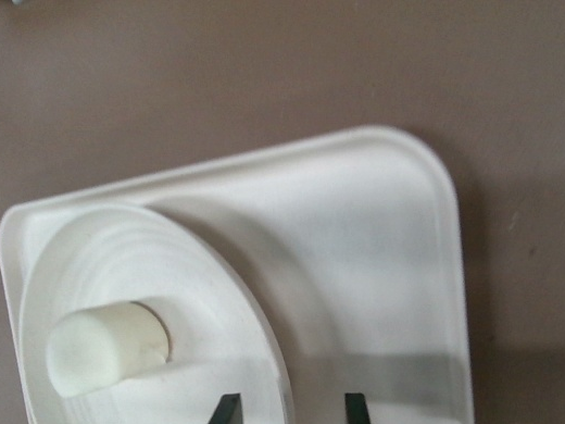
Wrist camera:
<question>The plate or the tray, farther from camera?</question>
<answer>plate</answer>
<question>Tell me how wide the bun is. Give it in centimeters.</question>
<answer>4.0</answer>
